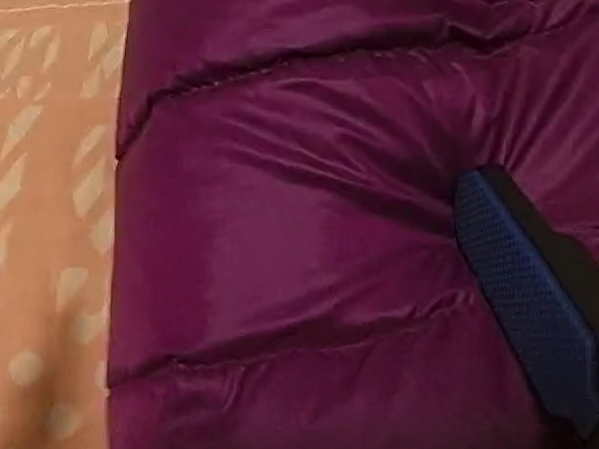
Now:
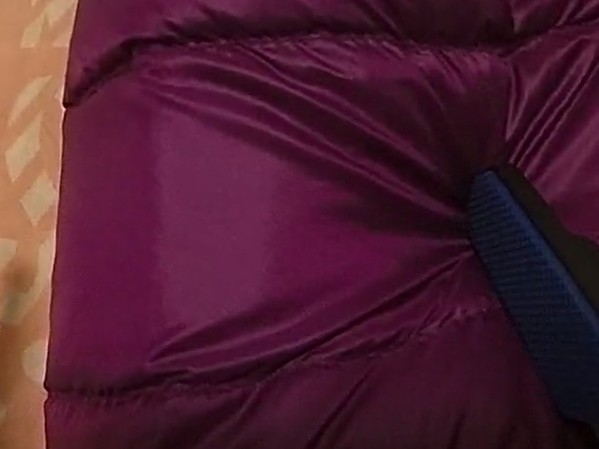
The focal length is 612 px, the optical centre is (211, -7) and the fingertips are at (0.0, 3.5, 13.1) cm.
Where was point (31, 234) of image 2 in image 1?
[99, 263]
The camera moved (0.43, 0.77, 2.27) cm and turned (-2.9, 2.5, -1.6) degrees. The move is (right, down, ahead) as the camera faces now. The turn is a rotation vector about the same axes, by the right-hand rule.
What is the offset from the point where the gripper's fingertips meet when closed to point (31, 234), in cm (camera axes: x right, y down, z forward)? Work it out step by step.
Same point in image 1: (99, 263)
Lens distortion: too large to triangulate
Estimated depth ~ 14.4 cm
Right of the camera ~ -4.7 cm
Down from the camera ~ 6.2 cm
Offset = (right, down, depth) - fingertips = (-4.7, 6.2, 14.4) - (0.0, 3.5, 13.1) = (-4.7, 2.7, 1.3) cm
Between the fingers? no
